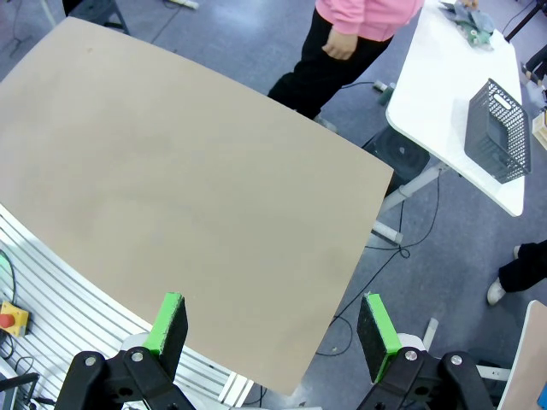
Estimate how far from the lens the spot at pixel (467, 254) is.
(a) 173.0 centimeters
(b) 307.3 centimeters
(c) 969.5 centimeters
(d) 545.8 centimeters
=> a
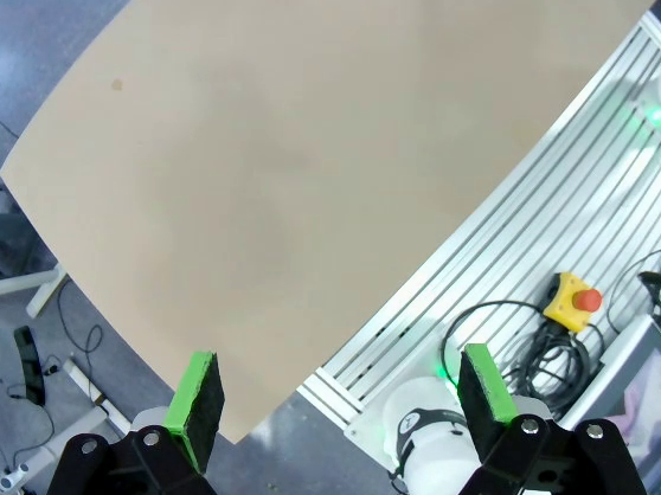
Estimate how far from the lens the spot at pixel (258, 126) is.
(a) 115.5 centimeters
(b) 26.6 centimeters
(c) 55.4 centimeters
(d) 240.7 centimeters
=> c
